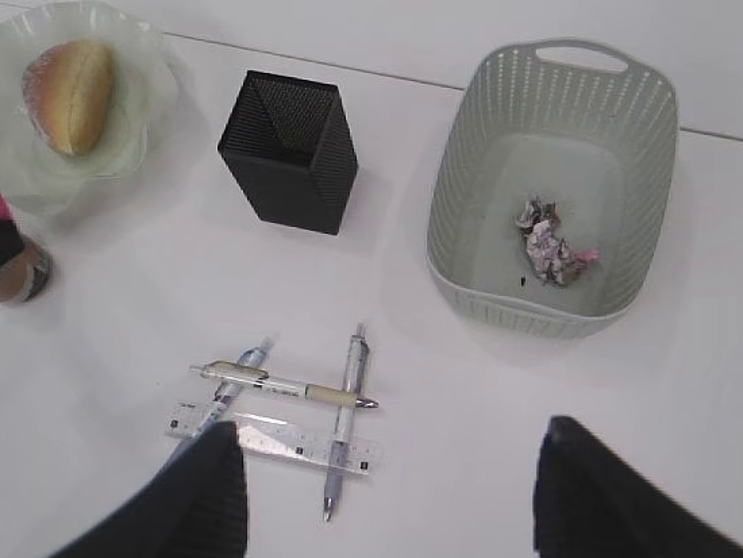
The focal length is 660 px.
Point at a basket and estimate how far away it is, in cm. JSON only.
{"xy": [577, 135], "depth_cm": 56.8}
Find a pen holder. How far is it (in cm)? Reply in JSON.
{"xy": [287, 149], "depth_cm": 57.9}
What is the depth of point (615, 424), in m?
0.489
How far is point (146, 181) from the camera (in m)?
0.604
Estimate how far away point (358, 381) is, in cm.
51.2
